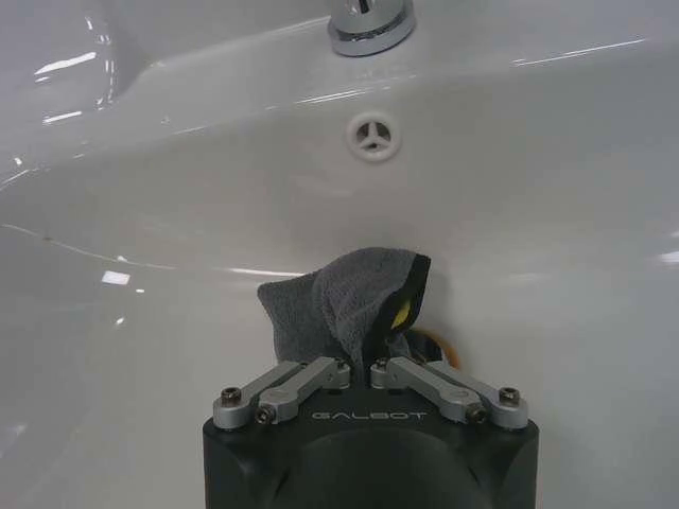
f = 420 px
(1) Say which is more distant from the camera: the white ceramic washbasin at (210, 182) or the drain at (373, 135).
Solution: white ceramic washbasin
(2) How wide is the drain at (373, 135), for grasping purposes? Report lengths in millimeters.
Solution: 29
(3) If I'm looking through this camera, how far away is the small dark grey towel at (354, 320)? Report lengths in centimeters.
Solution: 17.7
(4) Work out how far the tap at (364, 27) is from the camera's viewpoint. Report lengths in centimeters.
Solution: 22.3
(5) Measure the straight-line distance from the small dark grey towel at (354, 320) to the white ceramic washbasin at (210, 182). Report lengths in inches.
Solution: 5.3
